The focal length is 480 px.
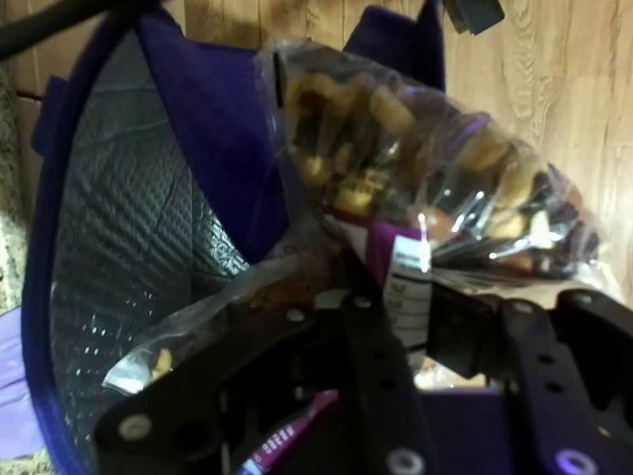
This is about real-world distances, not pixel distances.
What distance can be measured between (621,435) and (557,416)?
0.04 metres

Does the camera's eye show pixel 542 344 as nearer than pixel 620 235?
Yes

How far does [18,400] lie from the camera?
373 millimetres

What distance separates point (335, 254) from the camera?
14.5cm

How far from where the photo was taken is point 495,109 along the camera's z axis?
3.881ft

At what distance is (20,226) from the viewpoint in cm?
35.4

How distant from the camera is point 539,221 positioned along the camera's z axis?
0.454ft

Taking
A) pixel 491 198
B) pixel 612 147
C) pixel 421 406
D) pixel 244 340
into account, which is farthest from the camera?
pixel 612 147

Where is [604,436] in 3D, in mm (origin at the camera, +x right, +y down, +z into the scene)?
(44, 30, 76)

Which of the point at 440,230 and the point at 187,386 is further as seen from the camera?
the point at 440,230

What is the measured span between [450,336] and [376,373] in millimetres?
31

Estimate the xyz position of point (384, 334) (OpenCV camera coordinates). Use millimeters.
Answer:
(15, 21, 106)

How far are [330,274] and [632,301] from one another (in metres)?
1.41

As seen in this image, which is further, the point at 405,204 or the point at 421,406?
the point at 405,204

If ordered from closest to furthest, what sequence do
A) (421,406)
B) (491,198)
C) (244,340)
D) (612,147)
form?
(421,406) → (244,340) → (491,198) → (612,147)

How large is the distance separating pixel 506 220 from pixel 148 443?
106 mm

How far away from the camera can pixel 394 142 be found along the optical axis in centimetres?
13.4

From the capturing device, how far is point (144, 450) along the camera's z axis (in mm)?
79

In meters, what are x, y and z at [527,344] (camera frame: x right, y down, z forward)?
(0.043, 0.022, 0.103)

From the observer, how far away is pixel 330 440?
0.09 metres

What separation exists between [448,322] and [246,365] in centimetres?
5.5

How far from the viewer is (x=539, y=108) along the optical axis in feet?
3.88
